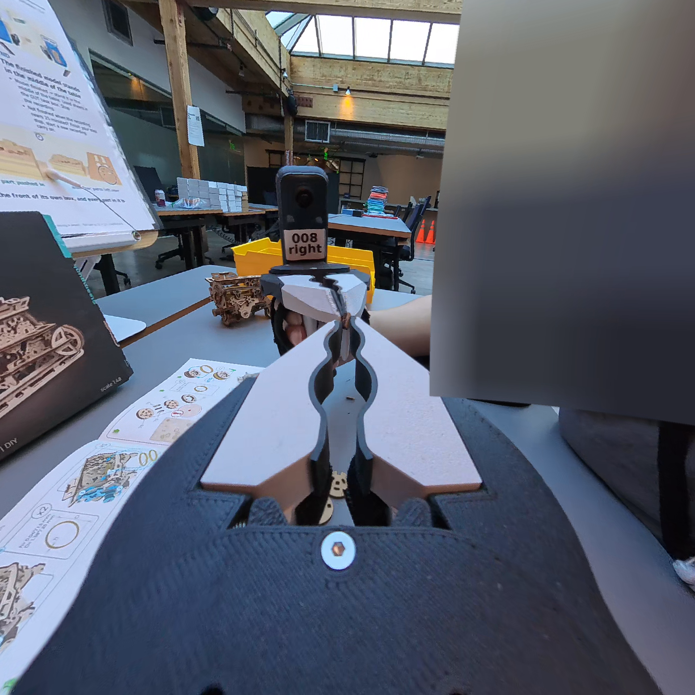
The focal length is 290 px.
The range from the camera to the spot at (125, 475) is 22.4 cm.
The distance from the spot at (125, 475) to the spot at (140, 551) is 22.4 cm.
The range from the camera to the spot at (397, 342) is 37.8 cm.
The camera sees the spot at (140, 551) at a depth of 5.4 cm.
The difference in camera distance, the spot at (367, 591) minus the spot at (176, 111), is -365.5 cm.
